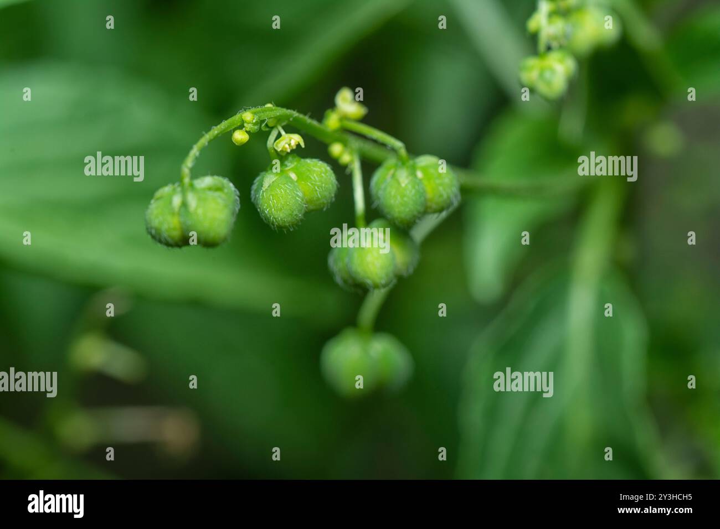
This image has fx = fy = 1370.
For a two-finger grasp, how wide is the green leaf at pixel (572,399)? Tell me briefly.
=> 0.022 meters wide.
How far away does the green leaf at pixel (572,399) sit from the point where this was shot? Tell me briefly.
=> 0.138 meters or so.
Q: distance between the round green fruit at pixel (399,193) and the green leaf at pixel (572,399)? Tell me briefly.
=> Somewhere around 0.048 meters.
